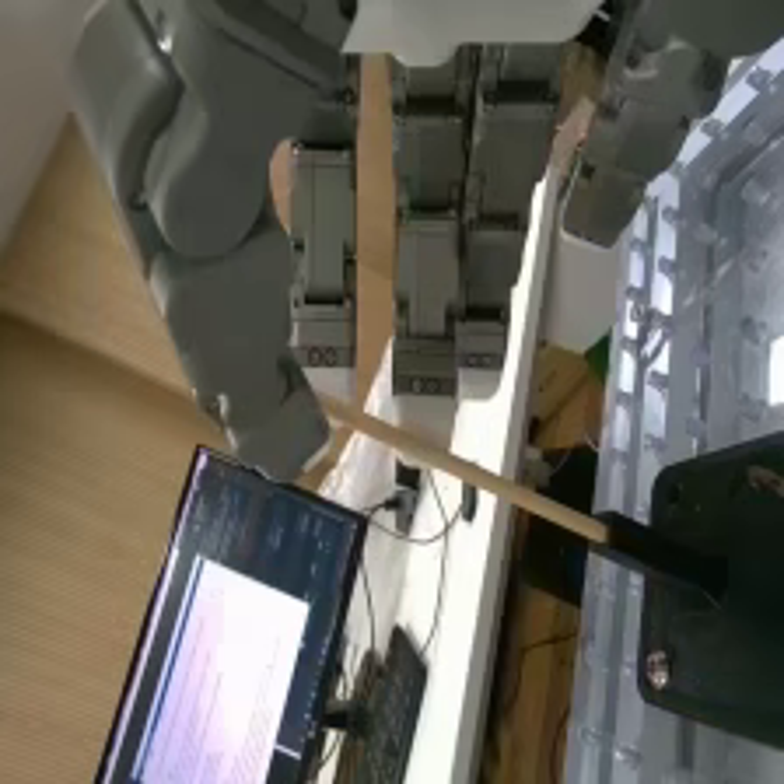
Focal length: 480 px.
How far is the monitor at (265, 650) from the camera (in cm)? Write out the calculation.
True span ≈ 32.2 cm
Opposite edges: (149, 615), (333, 671)
Span in the image = √((333 - 149)² + (671 - 615)²) = 192 px
Distance = focal length · true span / span in the image = 480 · 32.2 / 192 = 80.5 cm
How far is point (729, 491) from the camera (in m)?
0.17
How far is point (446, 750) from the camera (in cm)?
49.1
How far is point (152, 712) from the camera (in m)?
0.78
